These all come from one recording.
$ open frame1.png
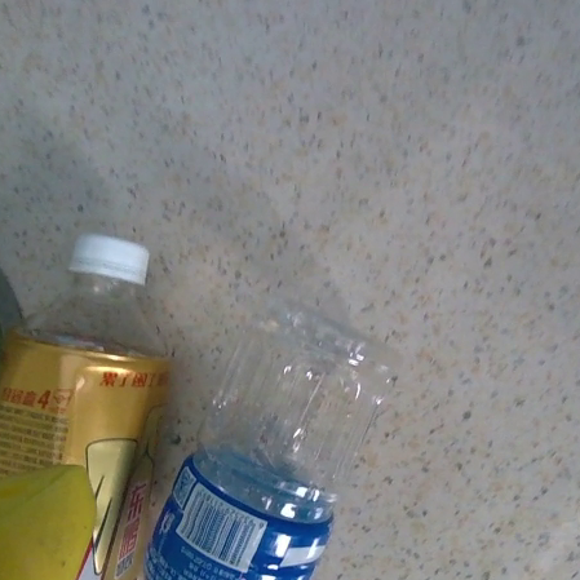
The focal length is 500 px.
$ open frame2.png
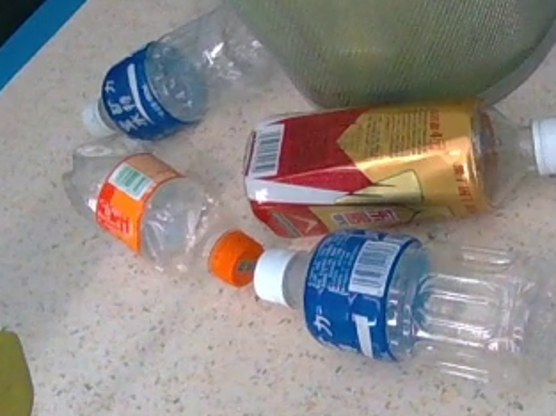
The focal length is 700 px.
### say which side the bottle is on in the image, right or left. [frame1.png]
left

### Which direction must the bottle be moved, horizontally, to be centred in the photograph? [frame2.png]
left

